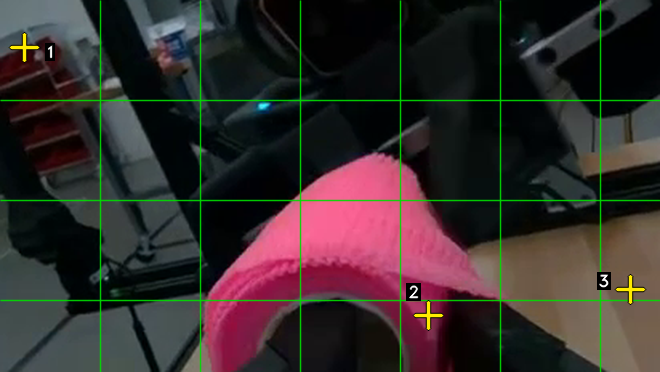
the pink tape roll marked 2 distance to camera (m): 0.09
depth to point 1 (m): 5.00
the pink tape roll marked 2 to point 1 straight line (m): 5.86
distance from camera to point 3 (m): 0.42
